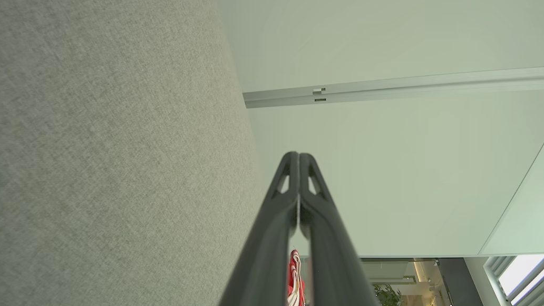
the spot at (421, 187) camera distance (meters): 0.969
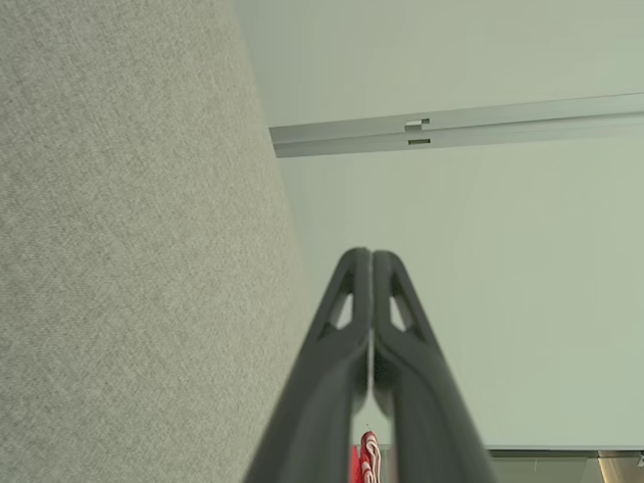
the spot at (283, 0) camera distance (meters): 0.651
